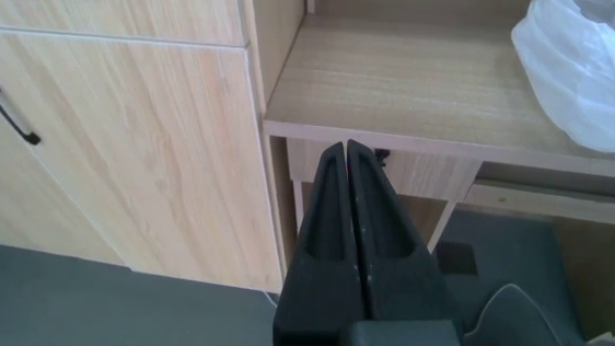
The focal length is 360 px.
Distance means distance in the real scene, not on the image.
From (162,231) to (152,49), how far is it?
0.46 m

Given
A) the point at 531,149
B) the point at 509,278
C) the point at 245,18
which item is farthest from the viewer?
the point at 509,278

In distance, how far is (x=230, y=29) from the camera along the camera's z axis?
0.39 metres

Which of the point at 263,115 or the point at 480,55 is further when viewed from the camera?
the point at 480,55

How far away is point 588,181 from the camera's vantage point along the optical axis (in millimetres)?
510

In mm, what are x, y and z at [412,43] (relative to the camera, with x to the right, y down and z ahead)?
(179, -223, 611)

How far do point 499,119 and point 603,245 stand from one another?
0.69m

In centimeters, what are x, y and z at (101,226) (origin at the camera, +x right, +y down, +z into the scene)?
(-46.3, 12.0, 78.4)

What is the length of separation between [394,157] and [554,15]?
27.4 cm

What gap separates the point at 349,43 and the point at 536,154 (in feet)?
1.11

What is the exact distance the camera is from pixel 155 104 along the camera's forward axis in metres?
0.49

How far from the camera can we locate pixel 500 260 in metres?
1.09

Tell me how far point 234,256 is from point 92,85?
47.5 centimetres

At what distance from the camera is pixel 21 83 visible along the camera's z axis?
0.49 meters

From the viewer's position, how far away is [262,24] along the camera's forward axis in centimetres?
42.6

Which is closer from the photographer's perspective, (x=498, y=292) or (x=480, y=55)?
(x=480, y=55)

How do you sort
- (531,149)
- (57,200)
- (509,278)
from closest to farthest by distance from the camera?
(531,149), (57,200), (509,278)

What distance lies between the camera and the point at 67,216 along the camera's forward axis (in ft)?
2.54

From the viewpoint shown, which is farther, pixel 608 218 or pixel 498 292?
pixel 498 292

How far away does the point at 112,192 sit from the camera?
671 mm

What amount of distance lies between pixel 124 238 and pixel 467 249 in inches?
38.69

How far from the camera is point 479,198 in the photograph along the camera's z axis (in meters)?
0.56

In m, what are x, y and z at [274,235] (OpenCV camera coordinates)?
(-0.070, 0.131, 0.717)
